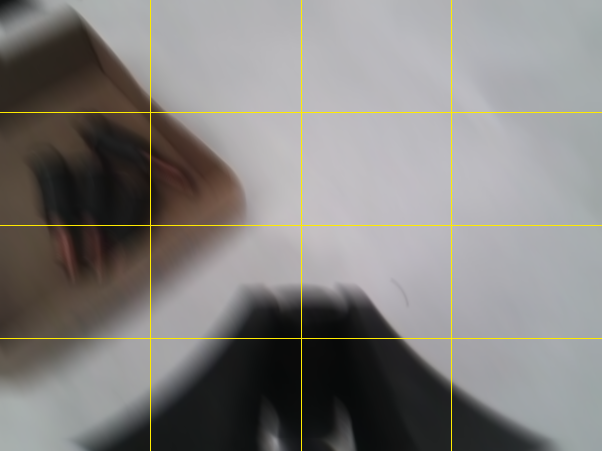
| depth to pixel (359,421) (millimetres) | 91 |
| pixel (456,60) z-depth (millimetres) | 354 |
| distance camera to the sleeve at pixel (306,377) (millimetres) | 102 |
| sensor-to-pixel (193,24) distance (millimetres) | 333 |
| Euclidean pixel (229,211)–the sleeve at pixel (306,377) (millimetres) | 175 |
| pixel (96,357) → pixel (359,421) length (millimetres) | 200 |
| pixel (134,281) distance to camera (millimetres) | 242 |
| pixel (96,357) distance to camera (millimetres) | 247 |
